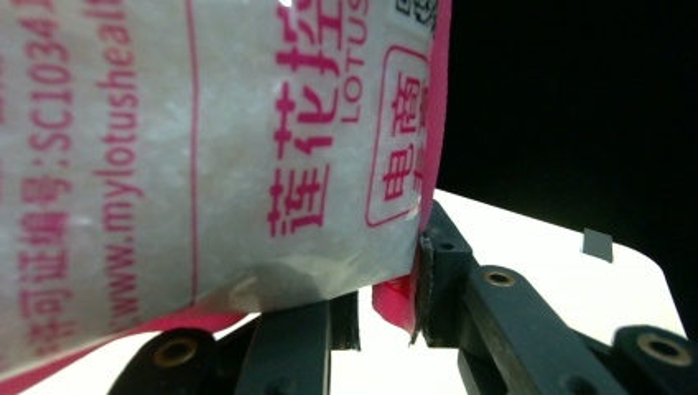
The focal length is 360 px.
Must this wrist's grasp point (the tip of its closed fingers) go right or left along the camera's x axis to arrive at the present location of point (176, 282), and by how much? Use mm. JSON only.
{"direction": "left", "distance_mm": 36}

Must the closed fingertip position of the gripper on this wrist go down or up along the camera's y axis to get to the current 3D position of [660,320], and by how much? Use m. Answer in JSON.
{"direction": "down", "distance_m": 0.068}

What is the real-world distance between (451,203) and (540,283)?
0.11 metres

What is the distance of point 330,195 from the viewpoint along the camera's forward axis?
6.2cm

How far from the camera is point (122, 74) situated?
42 millimetres

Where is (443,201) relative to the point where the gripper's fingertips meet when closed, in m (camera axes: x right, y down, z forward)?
(0.080, -0.004, 0.225)

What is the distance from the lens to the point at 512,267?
0.838 feet

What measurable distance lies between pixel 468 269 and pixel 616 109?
372 millimetres

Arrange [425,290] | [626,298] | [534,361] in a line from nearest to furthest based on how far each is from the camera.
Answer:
[534,361] → [425,290] → [626,298]

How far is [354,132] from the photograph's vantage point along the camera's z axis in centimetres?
6.1

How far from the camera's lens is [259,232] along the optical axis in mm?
58

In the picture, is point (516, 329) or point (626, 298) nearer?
point (516, 329)

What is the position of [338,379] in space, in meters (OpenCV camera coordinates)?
(-0.005, 0.084, 0.165)

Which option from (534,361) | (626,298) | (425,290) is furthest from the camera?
(626,298)

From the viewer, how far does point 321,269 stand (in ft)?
0.22

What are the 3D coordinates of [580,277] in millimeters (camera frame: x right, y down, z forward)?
(164, 56, 252)

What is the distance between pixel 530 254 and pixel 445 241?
0.741 feet

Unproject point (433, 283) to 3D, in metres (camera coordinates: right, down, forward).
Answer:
(0.018, 0.019, 0.078)

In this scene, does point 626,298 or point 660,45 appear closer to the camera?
point 626,298

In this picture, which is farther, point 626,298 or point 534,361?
point 626,298

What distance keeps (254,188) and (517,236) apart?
11.30 inches

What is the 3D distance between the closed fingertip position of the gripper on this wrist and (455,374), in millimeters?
107

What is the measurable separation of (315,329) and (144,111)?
1.67 inches

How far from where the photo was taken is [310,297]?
0.07m

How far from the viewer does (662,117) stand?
1.074 feet

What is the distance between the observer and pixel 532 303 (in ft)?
0.22
